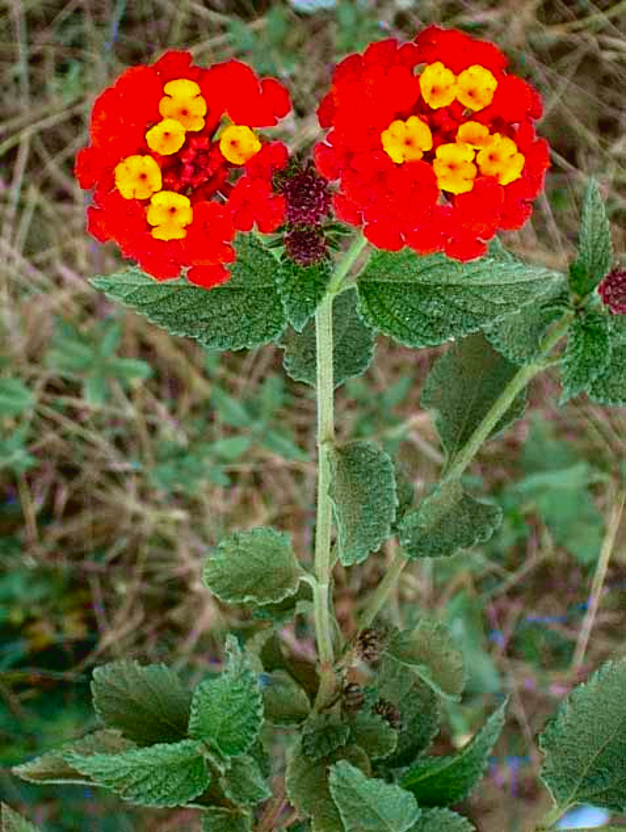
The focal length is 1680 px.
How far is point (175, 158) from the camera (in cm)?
24.6
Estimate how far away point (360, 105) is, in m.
0.240
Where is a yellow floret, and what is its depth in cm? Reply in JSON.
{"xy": [407, 139], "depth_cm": 23.6}
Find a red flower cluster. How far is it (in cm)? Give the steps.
Pixel: (184, 164)
Edges: (150, 272), (215, 64)
Size in the image = √((215 − 150)² + (272 − 64)²) = 218 px
Real size ≈ 3.2 cm
Distance from the camera = focal length × real size ÷ size in the image = 1680 × 3.2 ÷ 218 = 24.7 cm
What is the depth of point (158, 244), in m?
0.244
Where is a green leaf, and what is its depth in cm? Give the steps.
Pixel: (442, 294)
Edges: (361, 299), (550, 286)
Size in the image = √((550 − 361)² + (299 − 286)²) = 189 px
Real size ≈ 2.8 cm
Distance from the camera = focal length × real size ÷ size in the image = 1680 × 2.8 ÷ 189 = 24.9 cm
